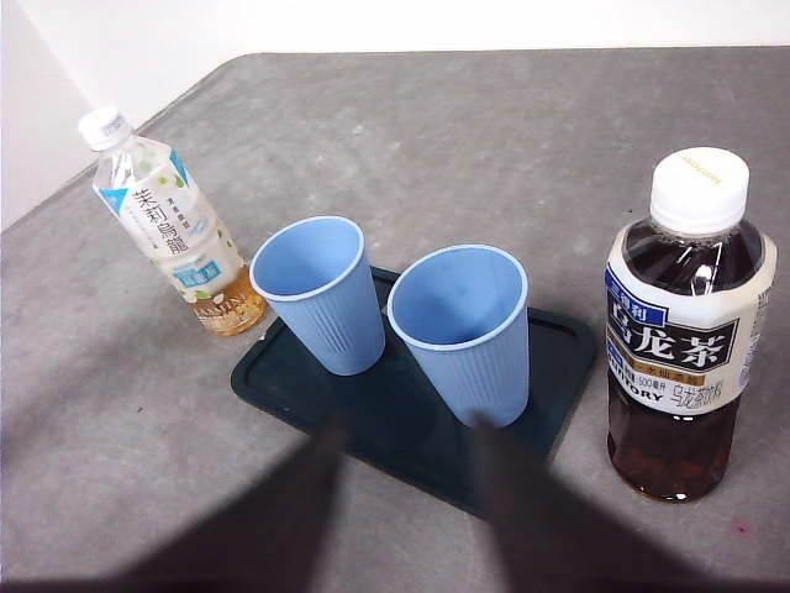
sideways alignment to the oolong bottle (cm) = 10.8 to the right
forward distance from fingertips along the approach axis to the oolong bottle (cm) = 9.3
